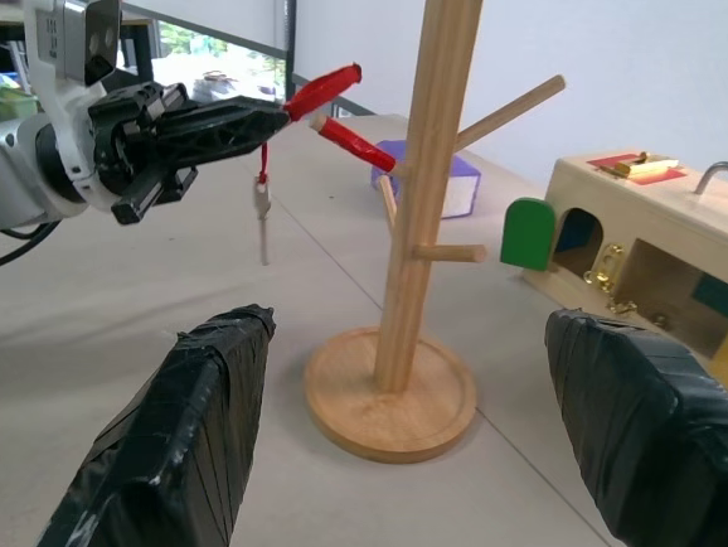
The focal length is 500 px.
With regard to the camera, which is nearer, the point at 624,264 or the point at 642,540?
the point at 642,540

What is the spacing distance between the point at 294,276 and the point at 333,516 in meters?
0.251

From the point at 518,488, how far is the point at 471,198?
0.389 m

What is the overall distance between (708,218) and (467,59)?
0.811 feet

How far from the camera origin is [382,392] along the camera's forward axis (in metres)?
0.353

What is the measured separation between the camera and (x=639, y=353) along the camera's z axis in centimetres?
7.2

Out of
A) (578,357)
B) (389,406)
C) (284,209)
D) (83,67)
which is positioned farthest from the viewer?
(284,209)

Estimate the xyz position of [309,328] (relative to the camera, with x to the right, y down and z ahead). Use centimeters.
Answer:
(-4.7, 4.6, 42.0)

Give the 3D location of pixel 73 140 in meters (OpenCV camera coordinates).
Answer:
(-0.159, -0.073, 0.269)

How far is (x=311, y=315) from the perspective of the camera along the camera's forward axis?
0.436 m

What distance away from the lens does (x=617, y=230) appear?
1.383ft

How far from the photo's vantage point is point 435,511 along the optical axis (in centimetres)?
29.0

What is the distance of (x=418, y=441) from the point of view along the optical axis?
32.0 centimetres

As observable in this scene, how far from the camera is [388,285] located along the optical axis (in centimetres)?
31.7

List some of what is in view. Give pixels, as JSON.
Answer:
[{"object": "little silver key", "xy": [262, 208]}]

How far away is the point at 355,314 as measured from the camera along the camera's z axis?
1.457 ft

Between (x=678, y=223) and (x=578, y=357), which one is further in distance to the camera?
(x=678, y=223)

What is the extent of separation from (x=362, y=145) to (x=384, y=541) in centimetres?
21.4
